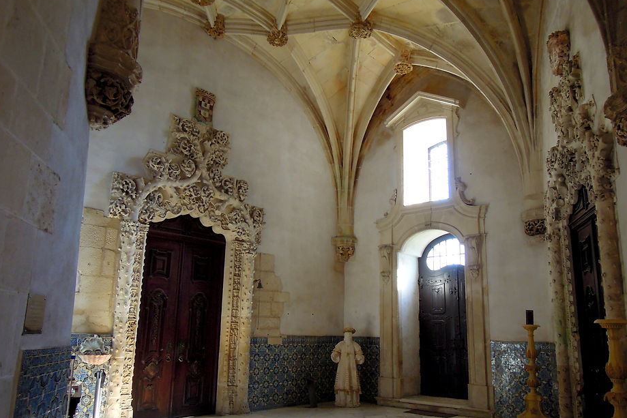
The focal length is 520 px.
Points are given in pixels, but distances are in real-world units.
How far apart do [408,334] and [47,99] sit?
8234 millimetres

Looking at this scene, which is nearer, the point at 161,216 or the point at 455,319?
the point at 161,216

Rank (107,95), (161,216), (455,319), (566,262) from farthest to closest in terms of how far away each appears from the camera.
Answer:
1. (455,319)
2. (161,216)
3. (566,262)
4. (107,95)

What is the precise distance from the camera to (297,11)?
29.0 feet

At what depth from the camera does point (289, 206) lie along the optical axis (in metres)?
9.72

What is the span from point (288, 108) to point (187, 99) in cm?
237

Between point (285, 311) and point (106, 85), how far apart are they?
6328 millimetres

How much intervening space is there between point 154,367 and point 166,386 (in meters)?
0.36

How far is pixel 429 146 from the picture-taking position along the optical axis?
10.2m

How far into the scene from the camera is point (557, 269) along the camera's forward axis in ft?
21.6

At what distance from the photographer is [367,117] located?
10494 millimetres

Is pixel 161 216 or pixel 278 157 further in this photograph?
pixel 278 157

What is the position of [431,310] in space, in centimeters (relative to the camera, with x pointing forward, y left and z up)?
(1002, -229, -197)

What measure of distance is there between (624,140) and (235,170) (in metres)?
6.21

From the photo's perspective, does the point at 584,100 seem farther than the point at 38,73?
Yes

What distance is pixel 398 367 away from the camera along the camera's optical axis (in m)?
9.45

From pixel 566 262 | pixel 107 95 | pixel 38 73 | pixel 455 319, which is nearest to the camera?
pixel 38 73

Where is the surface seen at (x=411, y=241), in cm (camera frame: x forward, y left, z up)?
(997, -188, -63)

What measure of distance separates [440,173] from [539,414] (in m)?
4.62

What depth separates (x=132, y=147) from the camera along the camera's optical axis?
24.3ft

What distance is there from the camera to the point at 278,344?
29.5 ft

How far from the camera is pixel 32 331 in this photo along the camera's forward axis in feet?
9.35

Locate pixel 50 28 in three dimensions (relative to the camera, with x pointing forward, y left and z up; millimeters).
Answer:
(2824, 1420, 972)
